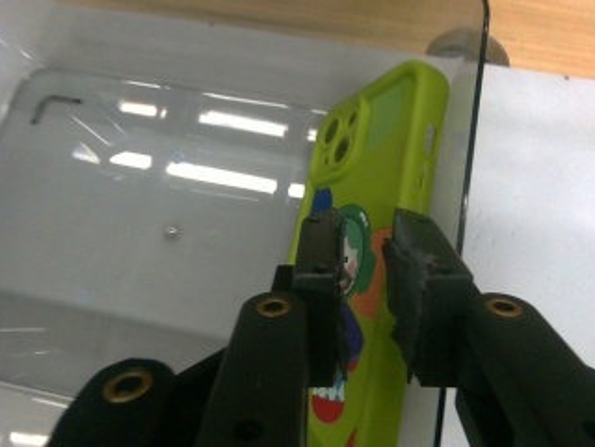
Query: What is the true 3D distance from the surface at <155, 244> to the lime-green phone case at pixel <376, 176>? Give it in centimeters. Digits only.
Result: 12.2
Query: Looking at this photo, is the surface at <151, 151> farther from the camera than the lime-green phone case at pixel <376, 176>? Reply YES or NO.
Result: YES
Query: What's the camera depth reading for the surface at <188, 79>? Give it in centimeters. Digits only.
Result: 22.8
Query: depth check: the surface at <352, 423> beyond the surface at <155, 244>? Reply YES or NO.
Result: NO
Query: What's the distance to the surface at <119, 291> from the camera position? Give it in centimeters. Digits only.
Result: 20.2
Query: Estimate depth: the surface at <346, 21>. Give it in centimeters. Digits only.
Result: 23.3
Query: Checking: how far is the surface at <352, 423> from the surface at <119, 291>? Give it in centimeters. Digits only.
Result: 14.4
